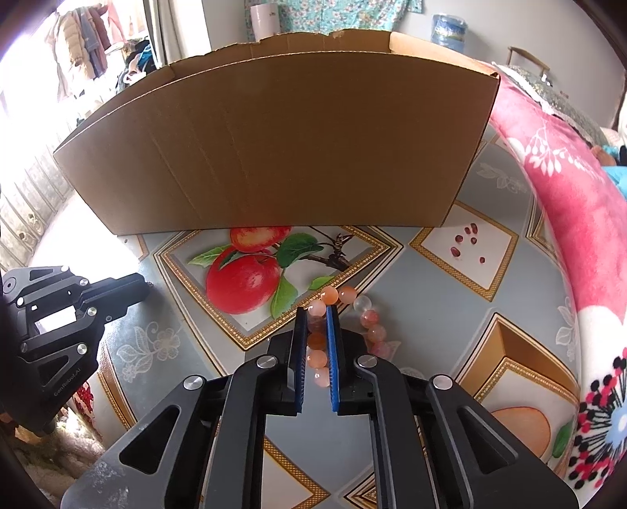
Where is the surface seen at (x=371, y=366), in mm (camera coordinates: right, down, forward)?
(17, 37, 75)

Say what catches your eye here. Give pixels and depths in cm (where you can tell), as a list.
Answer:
- pink flowered blanket (548, 196)
- tall open cardboard box (274, 137): 10.3 cm
- patterned tablecloth (430, 314): 12.5 cm

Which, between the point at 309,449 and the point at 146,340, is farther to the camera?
the point at 146,340

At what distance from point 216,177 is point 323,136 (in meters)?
0.067

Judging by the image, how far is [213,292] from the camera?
142 mm

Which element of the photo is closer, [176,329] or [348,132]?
[348,132]

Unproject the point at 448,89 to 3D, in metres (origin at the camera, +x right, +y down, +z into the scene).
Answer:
(0.056, -0.073, 0.074)

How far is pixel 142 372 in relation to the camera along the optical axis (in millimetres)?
111

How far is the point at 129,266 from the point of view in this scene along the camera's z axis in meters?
0.158

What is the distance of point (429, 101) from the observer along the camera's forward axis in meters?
0.082

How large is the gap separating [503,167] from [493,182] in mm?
43

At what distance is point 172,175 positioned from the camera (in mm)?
121

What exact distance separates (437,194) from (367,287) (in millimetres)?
72

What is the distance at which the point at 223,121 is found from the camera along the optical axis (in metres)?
0.093

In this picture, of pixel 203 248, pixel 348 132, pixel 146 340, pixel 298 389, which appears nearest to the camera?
pixel 298 389

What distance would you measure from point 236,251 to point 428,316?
0.424 ft

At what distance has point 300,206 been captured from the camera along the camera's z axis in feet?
0.485

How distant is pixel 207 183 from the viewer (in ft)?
0.424
